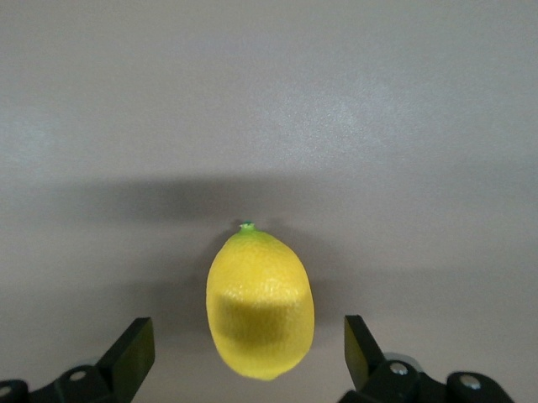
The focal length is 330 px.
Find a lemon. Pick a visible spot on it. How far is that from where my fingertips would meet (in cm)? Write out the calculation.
Where the fingertips would meet: at (249, 321), depth ~ 16.4 cm
Lemon: at (258, 294), depth ~ 16.7 cm
Forward = object depth - fingertip depth = 16.7 - 16.4 = 0.3 cm
Right of the fingertips ~ 0.4 cm
Down from the fingertips ~ -1.3 cm
Straight-line distance = sqrt(forward**2 + right**2 + down**2) = sqrt(0.3**2 + 0.4**2 + (-1.3)**2) = 1.4 cm
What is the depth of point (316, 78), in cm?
20.7
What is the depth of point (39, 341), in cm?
23.4
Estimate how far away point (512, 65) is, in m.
0.204
